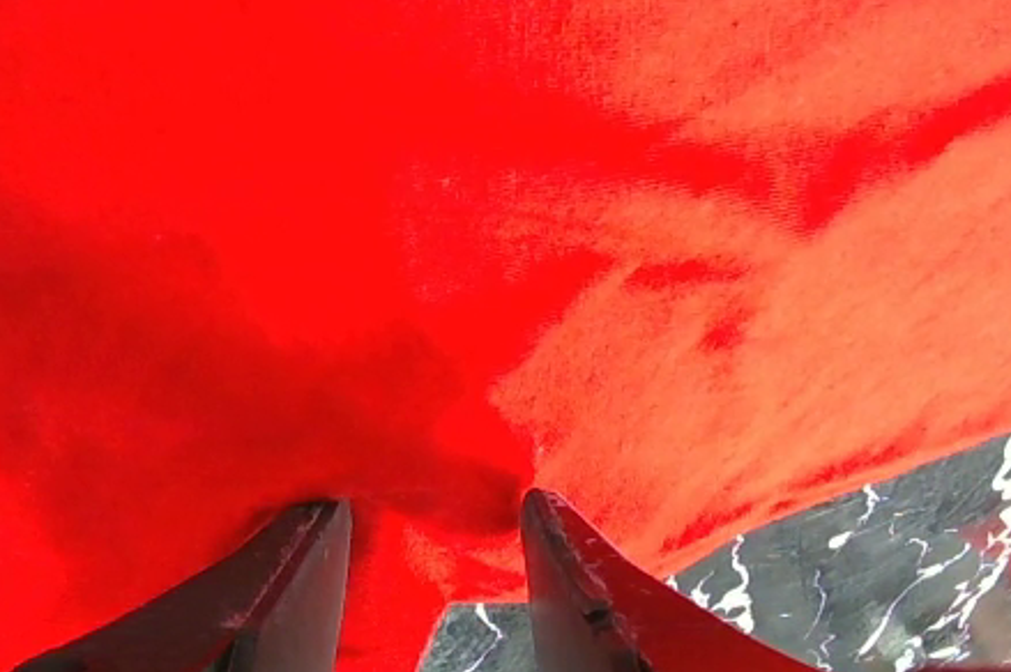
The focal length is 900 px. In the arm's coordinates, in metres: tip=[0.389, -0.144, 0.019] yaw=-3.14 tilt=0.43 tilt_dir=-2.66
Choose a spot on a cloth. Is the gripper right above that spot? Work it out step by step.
Cloth: pixel (173, 185)
Where the gripper would land: (423, 495)
Offset right in the image ≈ -0.031 m
Offset up in the image ≈ 0.058 m
Image right, in the arm's axes = (cos(yaw), sin(yaw)) = (cos(-3.14), sin(-3.14)) = (-1.000, -0.002)
Image up, in the arm's axes = (-sin(yaw), cos(yaw)) = (0.002, -1.000)
Move = offset right × image right + offset up × image up = -0.031 × (-1.000, -0.002) + 0.058 × (0.002, -1.000) = (0.031, -0.058) m
New position = tip + move = (0.389, -0.144) + (0.031, -0.058) = (0.420, -0.202) m
Distance to move = √(0.031² + (-0.058)²) = 0.066 m
Lined up (within 0.02 m)? 0.066 ≥ 0.02, so no
